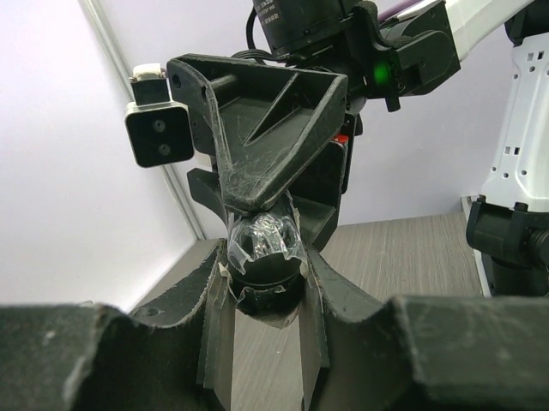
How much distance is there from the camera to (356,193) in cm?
79.9

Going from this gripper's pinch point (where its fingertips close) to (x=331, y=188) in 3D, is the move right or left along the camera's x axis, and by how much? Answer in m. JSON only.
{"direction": "right", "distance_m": 0.034}

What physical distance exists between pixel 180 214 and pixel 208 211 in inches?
3.35

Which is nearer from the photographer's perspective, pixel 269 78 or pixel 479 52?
pixel 269 78

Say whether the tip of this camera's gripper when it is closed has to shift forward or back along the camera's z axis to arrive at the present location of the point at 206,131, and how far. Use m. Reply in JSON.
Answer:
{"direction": "forward", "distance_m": 0.060}

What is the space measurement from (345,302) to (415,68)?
0.746 feet

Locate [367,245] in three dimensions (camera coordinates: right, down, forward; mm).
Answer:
(192, 79, 699)

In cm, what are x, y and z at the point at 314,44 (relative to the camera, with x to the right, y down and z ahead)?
(2.7, -11.3, 23.3)

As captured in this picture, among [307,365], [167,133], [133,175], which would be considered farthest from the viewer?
[133,175]

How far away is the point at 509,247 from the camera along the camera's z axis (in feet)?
1.282

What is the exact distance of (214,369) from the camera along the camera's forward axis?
0.077 m

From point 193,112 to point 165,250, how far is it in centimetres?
78.9

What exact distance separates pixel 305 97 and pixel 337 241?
2.043 ft

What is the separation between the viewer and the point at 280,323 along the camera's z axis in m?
0.117

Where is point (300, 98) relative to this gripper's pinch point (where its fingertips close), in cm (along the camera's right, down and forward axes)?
(1.5, -6.9, 0.9)

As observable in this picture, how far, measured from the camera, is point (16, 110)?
0.634 m

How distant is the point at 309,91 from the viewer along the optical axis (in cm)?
15.6

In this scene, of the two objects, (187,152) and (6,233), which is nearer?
(187,152)

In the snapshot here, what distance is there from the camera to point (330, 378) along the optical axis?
6.4cm

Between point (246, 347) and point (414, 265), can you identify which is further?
point (414, 265)

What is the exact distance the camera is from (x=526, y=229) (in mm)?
378

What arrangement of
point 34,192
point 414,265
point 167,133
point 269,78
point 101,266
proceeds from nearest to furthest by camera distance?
1. point 269,78
2. point 167,133
3. point 414,265
4. point 34,192
5. point 101,266

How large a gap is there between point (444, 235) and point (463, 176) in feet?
0.484

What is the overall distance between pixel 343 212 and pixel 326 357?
31.04 inches

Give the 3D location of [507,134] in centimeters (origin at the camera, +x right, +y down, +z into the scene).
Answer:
(27.3, -8.6, 39.2)

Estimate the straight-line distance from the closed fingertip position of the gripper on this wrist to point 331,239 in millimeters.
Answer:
634

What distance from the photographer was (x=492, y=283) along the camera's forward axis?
468 millimetres
